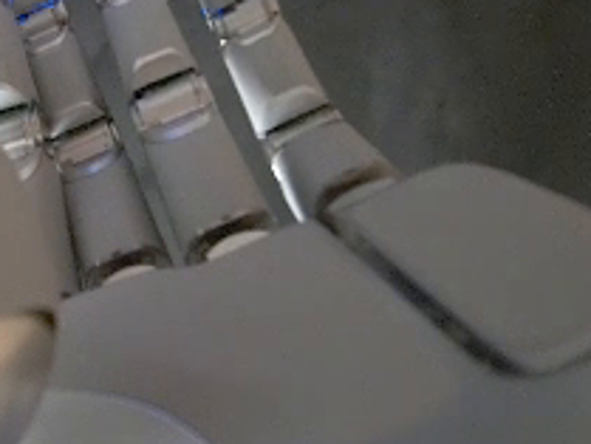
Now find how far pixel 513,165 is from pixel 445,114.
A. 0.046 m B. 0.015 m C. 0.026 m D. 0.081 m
A
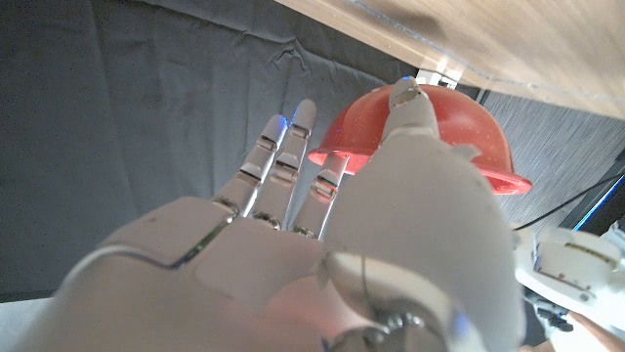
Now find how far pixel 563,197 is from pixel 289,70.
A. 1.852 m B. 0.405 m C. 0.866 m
A
